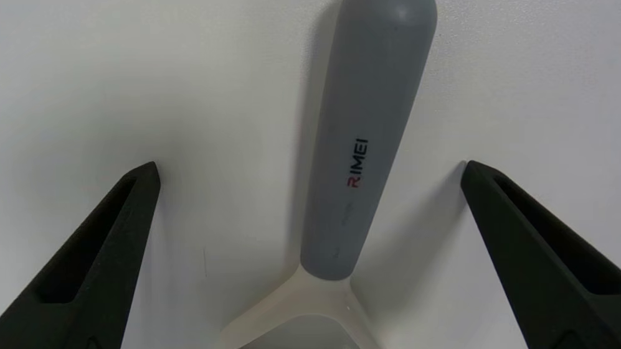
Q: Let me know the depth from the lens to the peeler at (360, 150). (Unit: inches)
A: ~4.0 inches
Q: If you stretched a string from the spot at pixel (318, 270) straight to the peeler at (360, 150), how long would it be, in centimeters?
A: ~4.1 centimeters
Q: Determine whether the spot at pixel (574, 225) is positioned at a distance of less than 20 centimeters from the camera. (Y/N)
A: Y
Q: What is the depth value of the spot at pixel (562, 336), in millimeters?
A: ~80 millimeters
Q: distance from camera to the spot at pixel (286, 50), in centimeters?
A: ~11.0 centimeters
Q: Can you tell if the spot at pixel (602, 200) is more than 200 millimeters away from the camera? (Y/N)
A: N
